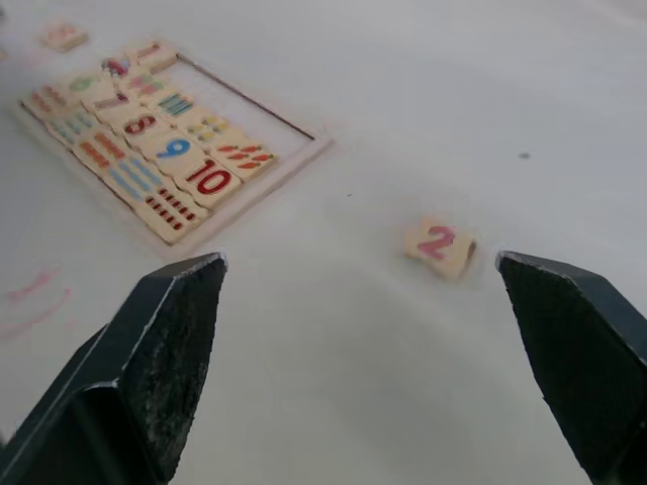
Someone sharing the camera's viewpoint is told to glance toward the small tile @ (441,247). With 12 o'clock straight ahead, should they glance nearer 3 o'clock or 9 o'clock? 3 o'clock
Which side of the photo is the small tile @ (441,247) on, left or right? right
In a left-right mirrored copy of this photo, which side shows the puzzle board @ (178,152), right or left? right
